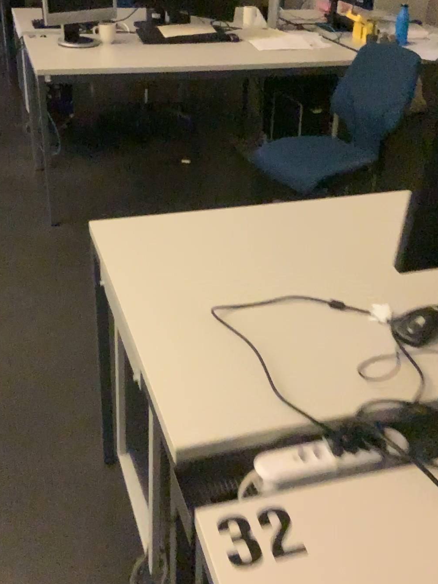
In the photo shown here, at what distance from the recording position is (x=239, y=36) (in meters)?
3.72

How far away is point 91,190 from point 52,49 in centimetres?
74

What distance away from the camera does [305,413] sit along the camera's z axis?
1.08 meters

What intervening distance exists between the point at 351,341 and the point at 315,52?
8.61ft

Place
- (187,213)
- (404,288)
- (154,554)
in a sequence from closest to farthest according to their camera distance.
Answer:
(404,288)
(154,554)
(187,213)

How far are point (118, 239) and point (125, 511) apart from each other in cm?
69

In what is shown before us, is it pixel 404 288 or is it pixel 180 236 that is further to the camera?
pixel 180 236

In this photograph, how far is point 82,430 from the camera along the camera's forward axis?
2.10 m

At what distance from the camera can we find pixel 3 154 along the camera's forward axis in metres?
4.17

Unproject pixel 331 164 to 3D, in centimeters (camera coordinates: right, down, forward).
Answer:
(49, -55, 299)

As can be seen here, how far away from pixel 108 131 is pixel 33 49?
1.16 meters

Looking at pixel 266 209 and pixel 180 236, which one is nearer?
pixel 180 236

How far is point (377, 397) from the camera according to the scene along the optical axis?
1.12 metres

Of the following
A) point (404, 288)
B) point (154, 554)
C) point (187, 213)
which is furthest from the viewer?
point (187, 213)

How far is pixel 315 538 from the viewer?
87cm

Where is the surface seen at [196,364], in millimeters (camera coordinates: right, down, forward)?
(-36, 120, 1170)

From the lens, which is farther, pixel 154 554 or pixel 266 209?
pixel 266 209

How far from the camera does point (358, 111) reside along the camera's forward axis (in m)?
3.14

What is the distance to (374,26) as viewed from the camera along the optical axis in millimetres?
4024

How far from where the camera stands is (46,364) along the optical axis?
237cm

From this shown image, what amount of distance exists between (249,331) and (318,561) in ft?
1.61

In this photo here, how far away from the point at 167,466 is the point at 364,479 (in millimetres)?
284

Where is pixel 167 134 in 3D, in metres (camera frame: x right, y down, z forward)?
(-0.33, -1.02, 4.51)
